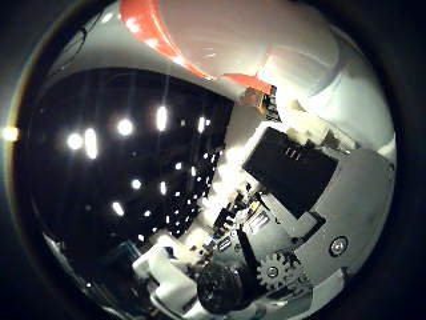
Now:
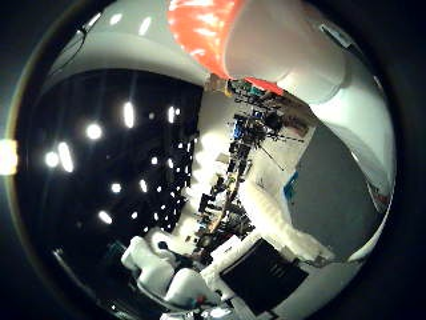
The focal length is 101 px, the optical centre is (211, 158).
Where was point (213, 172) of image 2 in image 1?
[234, 187]
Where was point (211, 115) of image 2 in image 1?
[240, 130]
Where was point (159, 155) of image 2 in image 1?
[183, 161]
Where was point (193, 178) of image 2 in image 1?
[212, 189]
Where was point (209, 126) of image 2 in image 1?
[237, 140]
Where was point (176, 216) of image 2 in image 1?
[187, 224]
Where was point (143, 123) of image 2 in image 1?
[173, 128]
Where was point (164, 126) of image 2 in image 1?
[192, 134]
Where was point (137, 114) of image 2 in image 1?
[169, 118]
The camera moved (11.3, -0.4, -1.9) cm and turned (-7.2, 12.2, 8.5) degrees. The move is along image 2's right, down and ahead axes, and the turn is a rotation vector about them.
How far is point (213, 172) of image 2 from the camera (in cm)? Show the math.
In image 1: (234, 187)
Lens distortion: small
Without the rotation = (234, 187) rotated by (7.2, -12.2, -8.5) degrees = (215, 171)
Shift in x = 215 − 213 = 2 px, too small to triangulate
Estimated depth ≈ 641.2 cm
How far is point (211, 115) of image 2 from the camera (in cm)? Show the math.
In image 1: (240, 130)
Lens distortion: small
Without the rotation = (240, 130) rotated by (7.2, -12.2, -8.5) degrees = (213, 114)
Shift in x = 213 − 211 = 2 px, too small to triangulate
Estimated depth ≈ 558.7 cm
